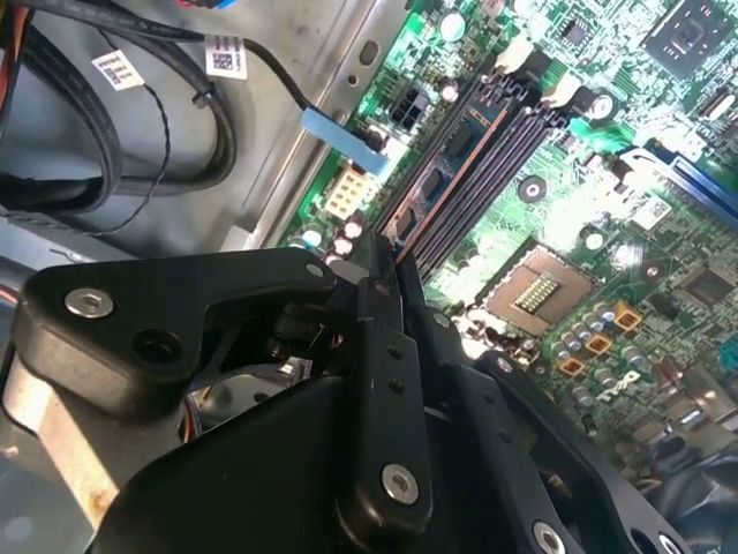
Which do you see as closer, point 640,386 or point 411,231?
point 411,231

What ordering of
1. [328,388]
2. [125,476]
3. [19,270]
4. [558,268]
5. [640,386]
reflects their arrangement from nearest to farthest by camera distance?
[125,476] → [328,388] → [19,270] → [558,268] → [640,386]

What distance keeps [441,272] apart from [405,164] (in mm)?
57

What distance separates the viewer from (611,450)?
0.266m

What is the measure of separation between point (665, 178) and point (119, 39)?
0.722ft

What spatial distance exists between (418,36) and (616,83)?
76 mm

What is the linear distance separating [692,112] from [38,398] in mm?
218

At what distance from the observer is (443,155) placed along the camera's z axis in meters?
0.179

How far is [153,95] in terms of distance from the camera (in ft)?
0.568

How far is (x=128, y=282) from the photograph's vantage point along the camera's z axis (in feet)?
0.253

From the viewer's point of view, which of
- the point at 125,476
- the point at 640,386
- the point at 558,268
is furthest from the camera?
the point at 640,386

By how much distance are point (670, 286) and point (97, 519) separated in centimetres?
24.0

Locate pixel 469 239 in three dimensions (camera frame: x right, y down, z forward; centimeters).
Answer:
(4.6, -1.6, 20.4)

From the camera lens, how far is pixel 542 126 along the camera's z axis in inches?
6.72

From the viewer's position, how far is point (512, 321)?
0.739 ft

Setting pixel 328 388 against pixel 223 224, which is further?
pixel 223 224

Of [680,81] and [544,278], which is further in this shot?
[544,278]

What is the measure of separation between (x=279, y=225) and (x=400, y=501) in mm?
166

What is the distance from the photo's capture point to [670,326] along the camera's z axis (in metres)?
0.229

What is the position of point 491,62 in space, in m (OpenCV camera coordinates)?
(0.045, -0.077, 0.164)

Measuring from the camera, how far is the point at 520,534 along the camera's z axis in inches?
2.44

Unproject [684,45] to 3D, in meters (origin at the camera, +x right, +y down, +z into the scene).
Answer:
(0.113, -0.082, 0.161)

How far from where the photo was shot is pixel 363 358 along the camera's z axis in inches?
3.43
